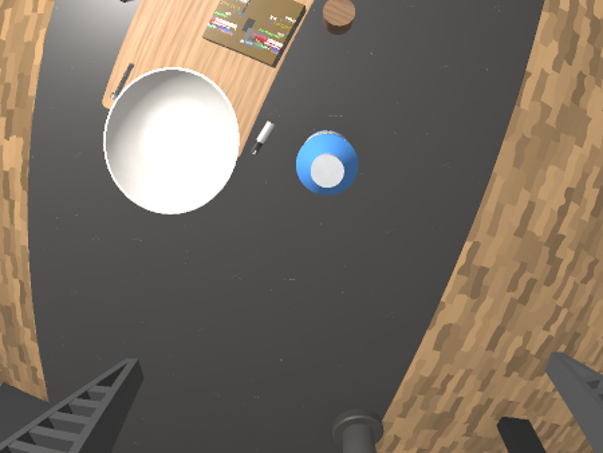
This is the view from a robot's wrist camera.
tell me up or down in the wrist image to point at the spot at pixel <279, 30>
Up
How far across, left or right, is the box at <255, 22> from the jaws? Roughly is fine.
Left by 3 inches
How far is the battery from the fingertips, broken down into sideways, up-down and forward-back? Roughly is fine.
Left by 3 inches, up by 1 inch, forward by 16 inches
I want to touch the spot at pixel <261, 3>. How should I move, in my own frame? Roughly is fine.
Left by 3 inches, up by 7 inches, forward by 15 inches
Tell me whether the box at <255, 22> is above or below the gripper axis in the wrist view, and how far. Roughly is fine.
Up by 7 inches
